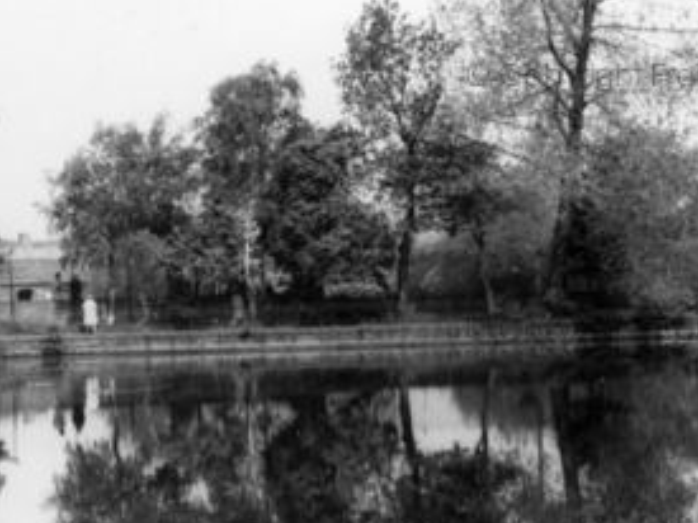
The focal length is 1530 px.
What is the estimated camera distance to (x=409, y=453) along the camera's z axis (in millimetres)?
22102

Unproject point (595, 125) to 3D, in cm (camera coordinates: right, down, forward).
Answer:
(675, -374, 4380)

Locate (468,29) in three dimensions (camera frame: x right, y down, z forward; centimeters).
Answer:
(316, -626, 4234)

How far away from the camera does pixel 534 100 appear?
1706 inches

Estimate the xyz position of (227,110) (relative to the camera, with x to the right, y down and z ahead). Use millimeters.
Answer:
(-4688, -5806, 58877)

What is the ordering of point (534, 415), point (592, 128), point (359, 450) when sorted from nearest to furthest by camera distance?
point (359, 450) < point (534, 415) < point (592, 128)

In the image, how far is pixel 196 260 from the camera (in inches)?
2232

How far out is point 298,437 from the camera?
80.3 feet

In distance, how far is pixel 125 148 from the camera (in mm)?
65393

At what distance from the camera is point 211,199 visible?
5809 cm

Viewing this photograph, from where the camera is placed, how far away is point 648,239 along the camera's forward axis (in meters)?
45.0

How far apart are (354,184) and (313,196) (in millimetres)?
1523

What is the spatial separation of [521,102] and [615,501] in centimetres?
2694

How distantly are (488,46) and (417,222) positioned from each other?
12.6 metres

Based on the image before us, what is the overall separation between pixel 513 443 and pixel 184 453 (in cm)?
491

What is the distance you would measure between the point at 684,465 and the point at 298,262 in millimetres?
35595

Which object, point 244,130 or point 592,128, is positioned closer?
point 592,128

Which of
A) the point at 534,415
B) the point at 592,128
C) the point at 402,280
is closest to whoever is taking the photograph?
the point at 534,415

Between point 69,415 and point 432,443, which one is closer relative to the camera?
point 432,443

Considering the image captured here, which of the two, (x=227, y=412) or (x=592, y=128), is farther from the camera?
(x=592, y=128)

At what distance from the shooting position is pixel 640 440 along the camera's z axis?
74.5ft

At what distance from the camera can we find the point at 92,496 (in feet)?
60.7

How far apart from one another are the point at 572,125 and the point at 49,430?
21836 millimetres
